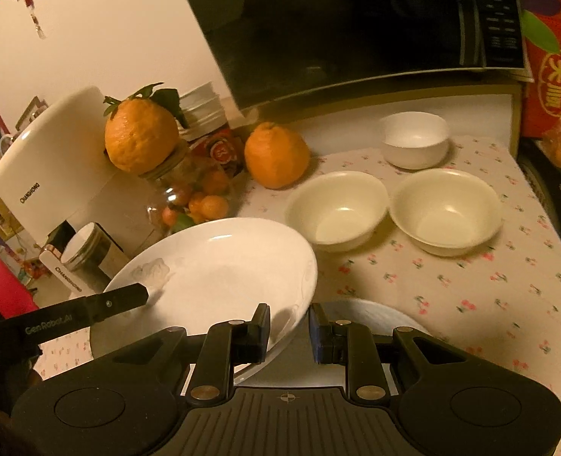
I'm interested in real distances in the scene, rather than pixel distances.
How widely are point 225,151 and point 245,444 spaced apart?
0.445 meters

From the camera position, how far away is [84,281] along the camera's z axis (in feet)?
1.000

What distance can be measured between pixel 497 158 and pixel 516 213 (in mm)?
116

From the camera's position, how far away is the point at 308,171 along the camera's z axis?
1.430 ft

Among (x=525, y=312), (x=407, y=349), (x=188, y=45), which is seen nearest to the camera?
(x=407, y=349)

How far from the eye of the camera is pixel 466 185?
25.4 centimetres

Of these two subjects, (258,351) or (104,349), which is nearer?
(258,351)

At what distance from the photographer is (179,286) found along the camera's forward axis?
7.83 inches

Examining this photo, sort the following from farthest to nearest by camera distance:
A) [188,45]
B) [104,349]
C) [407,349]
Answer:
[188,45] > [104,349] > [407,349]

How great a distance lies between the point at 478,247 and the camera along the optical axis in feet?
0.770

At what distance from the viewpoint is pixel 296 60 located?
1.094 feet

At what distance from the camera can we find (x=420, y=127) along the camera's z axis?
1.220ft

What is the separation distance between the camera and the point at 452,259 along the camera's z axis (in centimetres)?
23.9

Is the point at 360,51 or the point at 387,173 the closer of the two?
the point at 360,51

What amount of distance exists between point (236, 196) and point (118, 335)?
12.05 inches

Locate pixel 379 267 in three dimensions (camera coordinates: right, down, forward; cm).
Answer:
(9.8, 3.8, 26.7)

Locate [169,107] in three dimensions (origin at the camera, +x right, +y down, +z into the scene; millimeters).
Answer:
(-148, -162, 335)

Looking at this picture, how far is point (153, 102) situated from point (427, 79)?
395 millimetres

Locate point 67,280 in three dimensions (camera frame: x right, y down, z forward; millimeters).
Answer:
(-307, 70, 319)

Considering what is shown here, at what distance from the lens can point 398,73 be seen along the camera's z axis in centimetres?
31.6

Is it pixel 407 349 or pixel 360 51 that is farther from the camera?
pixel 360 51

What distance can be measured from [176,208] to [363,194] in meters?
0.262

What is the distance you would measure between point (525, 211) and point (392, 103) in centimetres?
25.5
